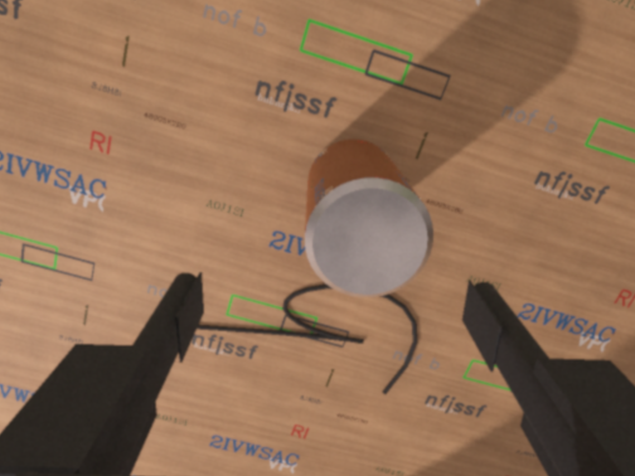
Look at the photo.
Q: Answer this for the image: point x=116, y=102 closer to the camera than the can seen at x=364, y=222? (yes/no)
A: no
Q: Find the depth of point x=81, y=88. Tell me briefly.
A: The camera is 31.9 centimeters from point x=81, y=88.
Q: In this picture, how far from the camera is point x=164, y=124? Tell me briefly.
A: About 32.9 centimeters from the camera.
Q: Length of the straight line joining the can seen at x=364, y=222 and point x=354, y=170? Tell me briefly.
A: About 3.1 centimeters apart.
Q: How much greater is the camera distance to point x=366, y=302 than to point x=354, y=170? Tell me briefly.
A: Around 14.3 centimeters deeper.
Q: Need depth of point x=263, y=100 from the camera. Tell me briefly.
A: 32.3 centimeters or so.
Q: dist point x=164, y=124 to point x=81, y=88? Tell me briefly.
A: About 6.1 centimeters apart.
